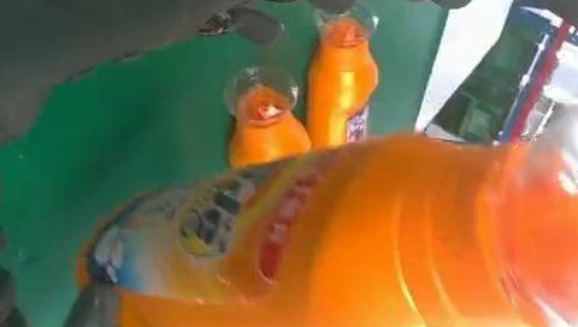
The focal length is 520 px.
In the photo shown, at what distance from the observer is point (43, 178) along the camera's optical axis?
0.33 metres

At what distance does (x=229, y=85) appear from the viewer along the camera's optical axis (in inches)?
17.76

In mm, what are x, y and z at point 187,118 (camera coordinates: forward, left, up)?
(422, 79, 36)

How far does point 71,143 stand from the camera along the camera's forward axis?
1.096ft

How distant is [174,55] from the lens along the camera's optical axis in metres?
0.38

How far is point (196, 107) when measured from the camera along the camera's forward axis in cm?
42.6

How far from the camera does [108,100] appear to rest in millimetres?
345

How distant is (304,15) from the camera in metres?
0.50

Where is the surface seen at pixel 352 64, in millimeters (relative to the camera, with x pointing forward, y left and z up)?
(516, -65, 101)

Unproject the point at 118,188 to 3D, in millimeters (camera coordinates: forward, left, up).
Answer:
(390, 120, -17)

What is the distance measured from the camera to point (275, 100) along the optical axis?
460mm

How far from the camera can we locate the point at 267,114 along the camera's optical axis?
1.493 ft
